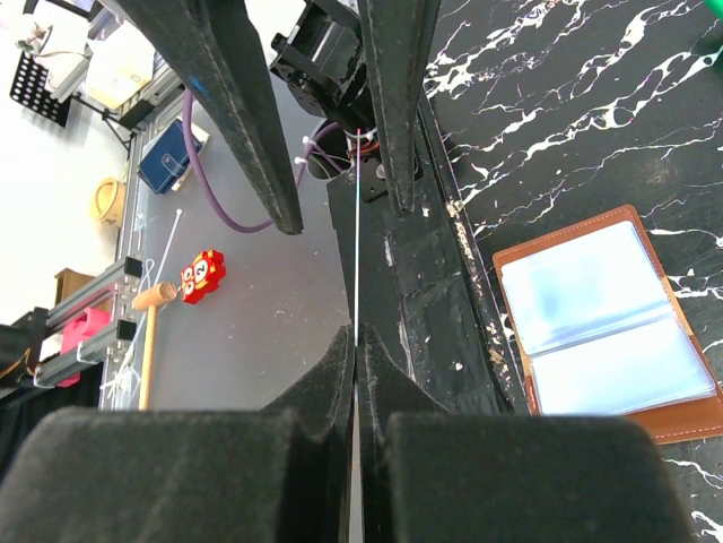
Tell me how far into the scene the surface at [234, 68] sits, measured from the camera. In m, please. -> Somewhere near 0.101 m.
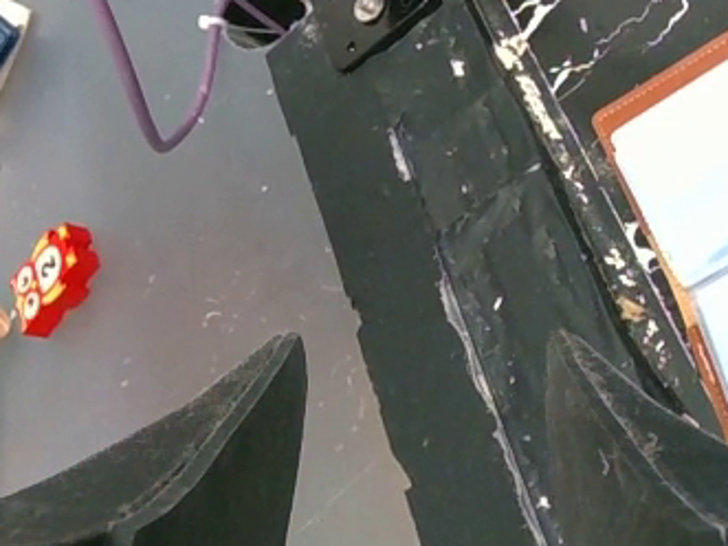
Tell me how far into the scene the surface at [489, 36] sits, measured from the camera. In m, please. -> Somewhere near 0.407 m.
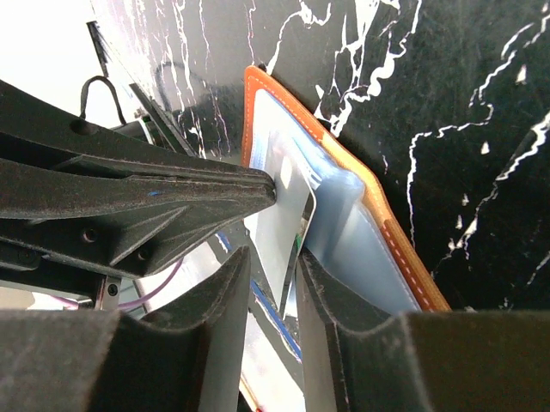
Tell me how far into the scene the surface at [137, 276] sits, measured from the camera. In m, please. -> Somewhere near 0.166 m.
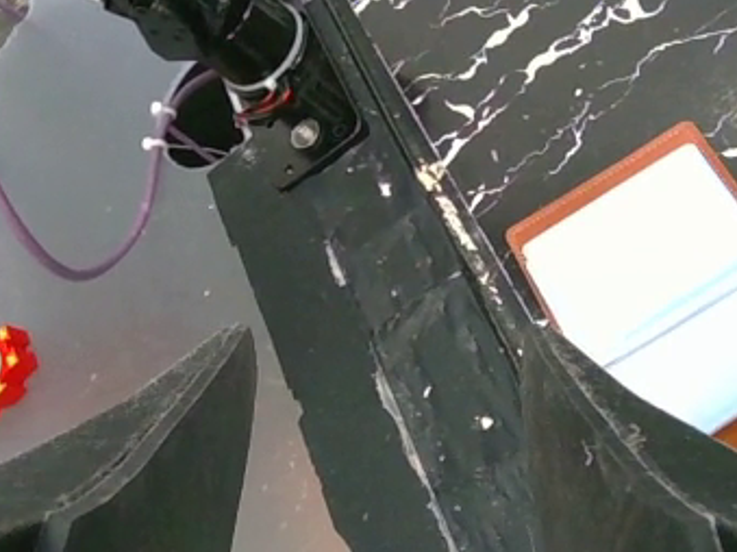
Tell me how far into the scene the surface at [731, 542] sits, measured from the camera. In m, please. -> Somewhere near 0.061 m.
